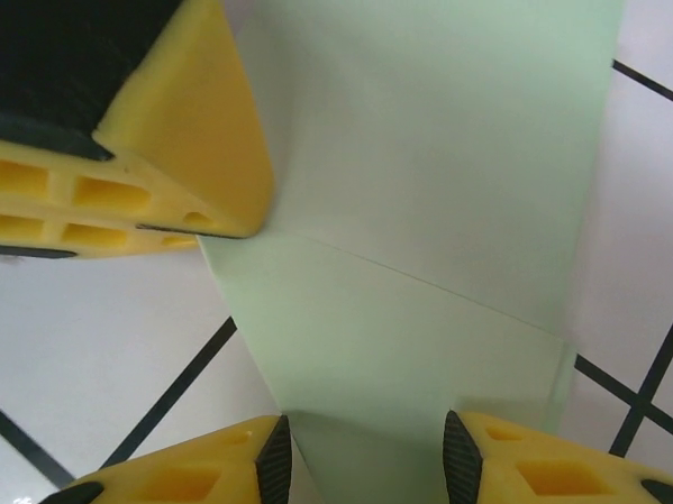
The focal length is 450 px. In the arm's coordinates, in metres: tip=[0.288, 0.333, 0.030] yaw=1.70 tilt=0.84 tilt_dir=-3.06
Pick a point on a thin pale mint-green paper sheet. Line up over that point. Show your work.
Thin pale mint-green paper sheet: pixel (396, 296)
Spot straight below the gripper: (365, 439)
Offset right in the picture ≈ 0.009 m
Offset up in the picture ≈ 0.037 m
Picture right, in the arm's axes = (cos(yaw), sin(yaw)) = (cos(1.70), sin(1.70)) = (-0.129, 0.992)
Picture up, in the arm's axes = (-sin(yaw), cos(yaw)) = (-0.992, -0.129)
Move = offset right × picture right + offset up × picture up = 0.009 × (-0.129, 0.992) + 0.037 × (-0.992, -0.129) = (-0.038, 0.004) m
Target = tip + move = (0.288, 0.333) + (-0.038, 0.004) = (0.250, 0.337) m
Length of the move = √((-0.038)² + 0.004²) = 0.038 m
Lined up already (within 0.02 m)? 0.038 ≥ 0.02, so no
